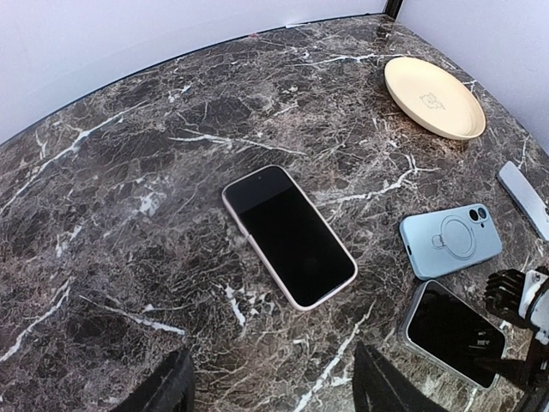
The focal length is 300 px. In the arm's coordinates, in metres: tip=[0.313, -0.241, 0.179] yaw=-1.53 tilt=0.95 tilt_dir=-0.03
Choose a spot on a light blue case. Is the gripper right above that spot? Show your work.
Light blue case: pixel (444, 240)
Spot straight below the gripper: (255, 363)
Offset right in the picture: about 0.214 m
Offset up in the picture: about 0.114 m
Picture right, in the arm's axes = (cos(yaw), sin(yaw)) = (cos(-1.53), sin(-1.53)) = (0.041, -0.999)
Picture up, in the arm's axes = (-sin(yaw), cos(yaw)) = (0.999, 0.041)
Move = offset right * picture right + offset up * picture up = 0.214 * (0.041, -0.999) + 0.114 * (0.999, 0.041) = (0.123, -0.209) m
Target = tip + move = (0.313, -0.241) + (0.123, -0.209) = (0.436, -0.450) m
Length of the move = sqrt(0.123^2 + (-0.209)^2) = 0.243 m
Lined up (within 0.02 m)? 0.243 >= 0.02, so no
